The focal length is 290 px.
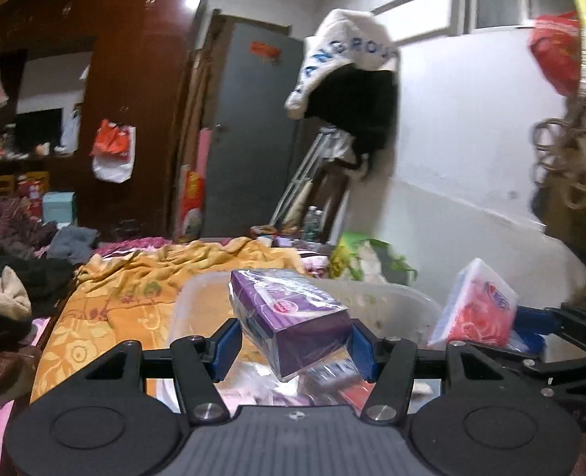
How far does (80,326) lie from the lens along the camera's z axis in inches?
25.52

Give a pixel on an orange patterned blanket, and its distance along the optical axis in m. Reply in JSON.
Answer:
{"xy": [137, 294], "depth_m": 0.812}

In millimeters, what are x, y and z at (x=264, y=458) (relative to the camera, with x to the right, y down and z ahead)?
(-6, 43, 45)

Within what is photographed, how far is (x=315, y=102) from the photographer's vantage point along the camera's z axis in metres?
1.127

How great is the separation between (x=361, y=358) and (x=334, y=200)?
1.547m

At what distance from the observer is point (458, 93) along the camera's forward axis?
2.810 feet

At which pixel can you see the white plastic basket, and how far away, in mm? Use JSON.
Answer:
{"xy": [396, 305], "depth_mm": 335}

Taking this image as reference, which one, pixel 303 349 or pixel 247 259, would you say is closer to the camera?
pixel 303 349

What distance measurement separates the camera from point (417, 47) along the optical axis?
1041 mm

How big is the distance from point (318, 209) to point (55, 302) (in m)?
1.411

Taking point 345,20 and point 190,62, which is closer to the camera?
point 345,20

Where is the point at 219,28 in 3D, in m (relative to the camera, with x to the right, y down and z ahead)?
(-0.674, -1.946, 2.131)

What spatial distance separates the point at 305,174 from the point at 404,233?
36.25 inches

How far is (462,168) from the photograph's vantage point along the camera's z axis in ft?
2.813

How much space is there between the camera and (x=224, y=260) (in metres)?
1.128

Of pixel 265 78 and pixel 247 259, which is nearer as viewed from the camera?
pixel 247 259

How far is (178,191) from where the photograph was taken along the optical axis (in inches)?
89.95

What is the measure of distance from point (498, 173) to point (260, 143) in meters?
2.089

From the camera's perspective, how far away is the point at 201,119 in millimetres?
2325
